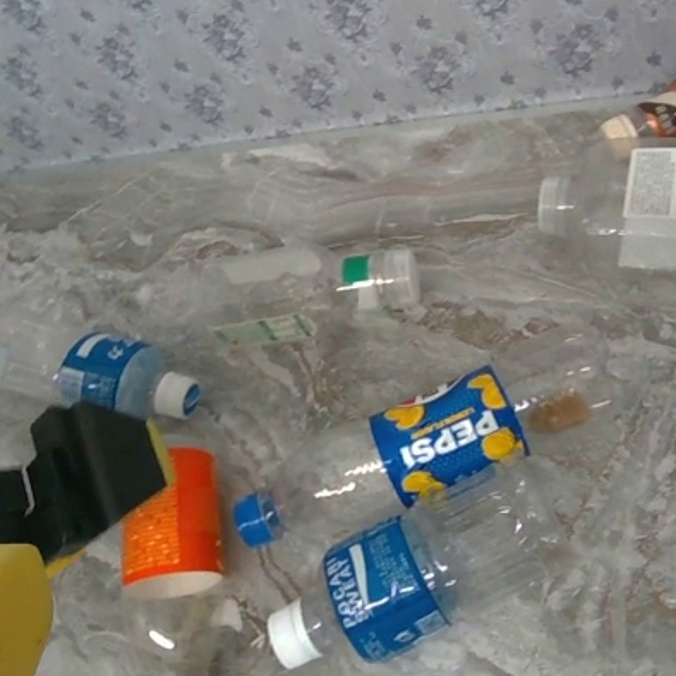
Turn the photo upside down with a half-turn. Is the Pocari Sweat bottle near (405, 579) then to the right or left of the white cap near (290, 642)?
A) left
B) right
A
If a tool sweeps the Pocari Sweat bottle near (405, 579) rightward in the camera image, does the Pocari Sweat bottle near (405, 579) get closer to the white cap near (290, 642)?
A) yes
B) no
B
